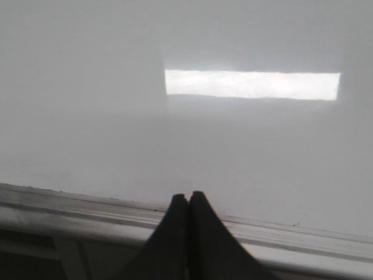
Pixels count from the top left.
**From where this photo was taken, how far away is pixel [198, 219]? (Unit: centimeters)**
Roughly 9 cm

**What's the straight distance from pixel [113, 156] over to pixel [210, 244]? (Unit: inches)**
Roughly 6 in

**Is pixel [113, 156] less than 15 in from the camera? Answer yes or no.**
Yes

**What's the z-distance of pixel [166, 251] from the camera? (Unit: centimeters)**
Roughly 8 cm

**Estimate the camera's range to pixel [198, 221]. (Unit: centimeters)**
Roughly 9 cm

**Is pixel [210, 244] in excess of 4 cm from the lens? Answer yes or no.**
Yes

